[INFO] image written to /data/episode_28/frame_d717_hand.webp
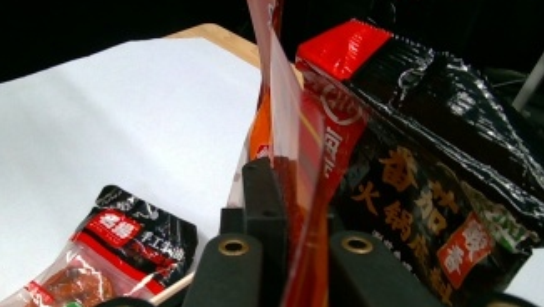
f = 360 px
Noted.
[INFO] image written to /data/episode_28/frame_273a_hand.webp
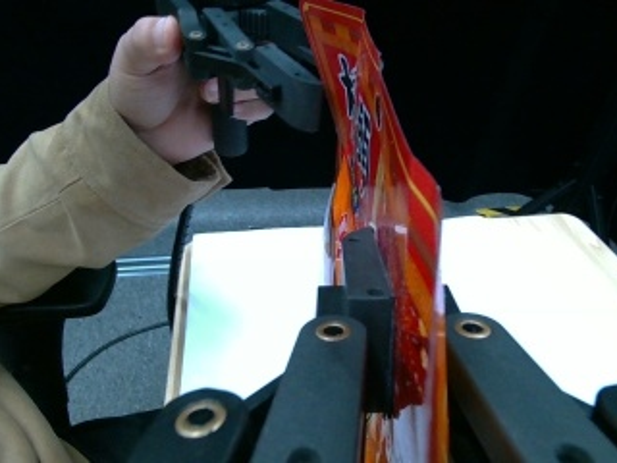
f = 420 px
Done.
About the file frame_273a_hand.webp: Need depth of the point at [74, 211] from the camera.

33.3 cm

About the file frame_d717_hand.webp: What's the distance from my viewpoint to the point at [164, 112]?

47.0 cm

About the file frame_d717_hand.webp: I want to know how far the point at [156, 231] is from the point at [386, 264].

28.6 cm

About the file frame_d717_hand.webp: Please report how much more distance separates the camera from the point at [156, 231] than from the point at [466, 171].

19.4 cm

